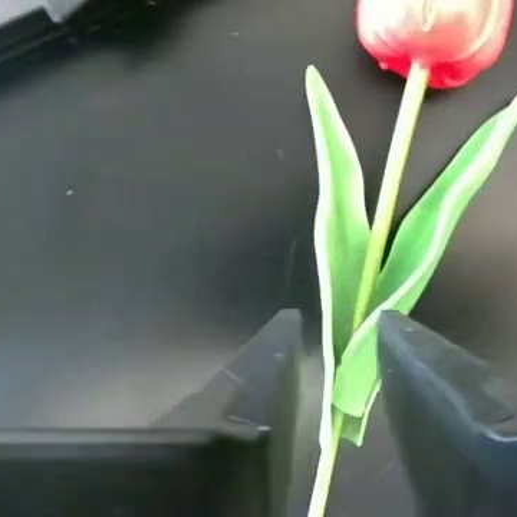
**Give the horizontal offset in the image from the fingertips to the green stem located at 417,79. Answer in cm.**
1.7 centimetres right to line up with the green stem located at 417,79.

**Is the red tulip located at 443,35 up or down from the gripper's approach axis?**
For pointing at the red tulip located at 443,35, the required vertical shift in the gripper's own frame is up.

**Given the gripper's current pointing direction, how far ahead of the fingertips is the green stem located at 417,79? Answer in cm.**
About 2.4 centimetres along the axis.

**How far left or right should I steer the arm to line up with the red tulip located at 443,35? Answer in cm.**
Something like 2.0 centimetres right.

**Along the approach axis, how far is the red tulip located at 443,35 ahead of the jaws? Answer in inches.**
0.7 inches from the fingertips.

